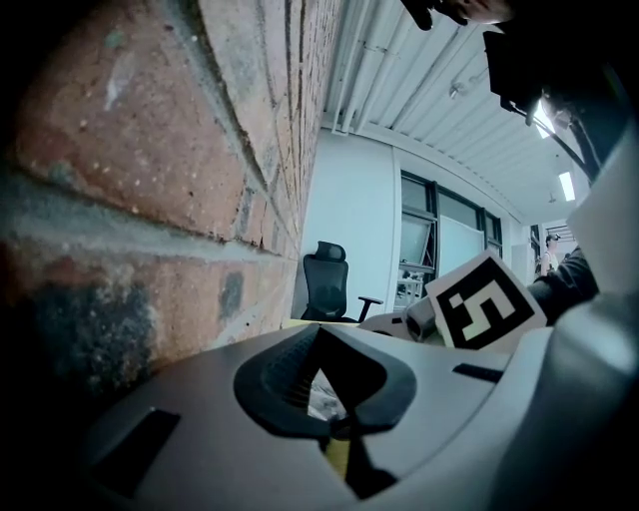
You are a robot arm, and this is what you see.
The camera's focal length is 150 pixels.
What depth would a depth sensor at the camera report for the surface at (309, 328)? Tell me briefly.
The surface at (309, 328) sits about 0.10 meters away.
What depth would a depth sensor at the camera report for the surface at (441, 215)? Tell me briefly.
The surface at (441, 215) sits about 2.13 meters away.
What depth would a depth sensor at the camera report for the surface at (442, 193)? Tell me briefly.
The surface at (442, 193) sits about 2.19 meters away.
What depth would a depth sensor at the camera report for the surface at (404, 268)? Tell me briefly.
The surface at (404, 268) sits about 2.02 meters away.
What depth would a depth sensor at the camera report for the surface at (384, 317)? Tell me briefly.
The surface at (384, 317) sits about 0.16 meters away.
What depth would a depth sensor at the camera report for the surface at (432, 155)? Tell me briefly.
The surface at (432, 155) sits about 1.72 meters away.
